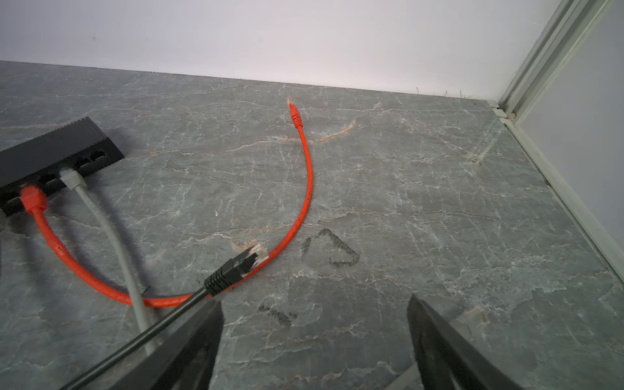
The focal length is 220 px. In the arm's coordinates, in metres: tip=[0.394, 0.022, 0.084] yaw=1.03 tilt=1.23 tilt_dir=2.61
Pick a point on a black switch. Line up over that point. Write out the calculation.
Black switch: pixel (57, 152)
Going straight down, the gripper lands at: (314, 346)
Offset right in the image ≈ -0.265 m
Offset up in the image ≈ 0.154 m
Image right, in the arm's axes = (cos(yaw), sin(yaw)) = (cos(1.03), sin(1.03)) = (0.515, 0.857)
Image up, in the arm's axes = (-sin(yaw), cos(yaw)) = (-0.857, 0.515)
Move = offset right * image right + offset up * image up = -0.265 * (0.515, 0.857) + 0.154 * (-0.857, 0.515) = (-0.268, -0.148) m
Goal = tip + move = (0.394, 0.022) + (-0.268, -0.148) = (0.126, -0.126) m
Distance to move = sqrt((-0.268)^2 + (-0.148)^2) = 0.306 m
Lined up before the move (within 0.02 m)? 0.306 >= 0.02, so no
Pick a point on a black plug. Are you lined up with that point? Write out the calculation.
Black plug: pixel (244, 261)
Going straight down, the gripper lands at: (314, 346)
Offset right in the image ≈ -0.045 m
Offset up in the image ≈ 0.038 m
Image right, in the arm's axes = (cos(yaw), sin(yaw)) = (cos(1.03), sin(1.03)) = (0.515, 0.857)
Image up, in the arm's axes = (-sin(yaw), cos(yaw)) = (-0.857, 0.515)
Move = offset right * image right + offset up * image up = -0.045 * (0.515, 0.857) + 0.038 * (-0.857, 0.515) = (-0.056, -0.019) m
Goal = tip + move = (0.394, 0.022) + (-0.056, -0.019) = (0.338, 0.003) m
Distance to move = sqrt((-0.056)^2 + (-0.019)^2) = 0.059 m
Lined up (within 0.02 m)? 0.059 >= 0.02, so no
